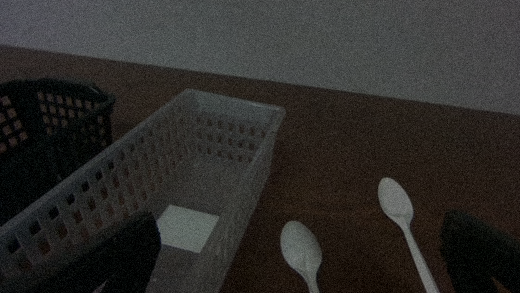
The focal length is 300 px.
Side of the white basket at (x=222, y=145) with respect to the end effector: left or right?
For the white basket at (x=222, y=145), it's left.
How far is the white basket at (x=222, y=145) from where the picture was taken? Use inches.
Looks like 14.2 inches.
